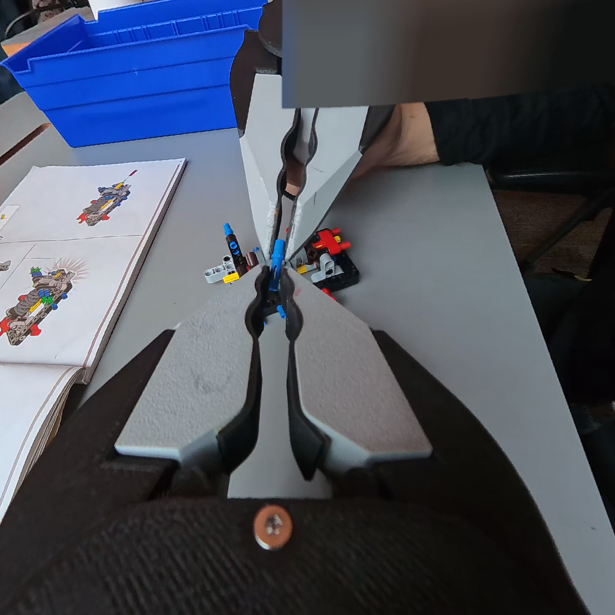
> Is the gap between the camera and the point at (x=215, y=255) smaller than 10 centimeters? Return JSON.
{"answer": false}
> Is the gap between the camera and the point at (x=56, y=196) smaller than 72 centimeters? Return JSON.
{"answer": true}
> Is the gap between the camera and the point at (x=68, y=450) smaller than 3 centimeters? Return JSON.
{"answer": false}
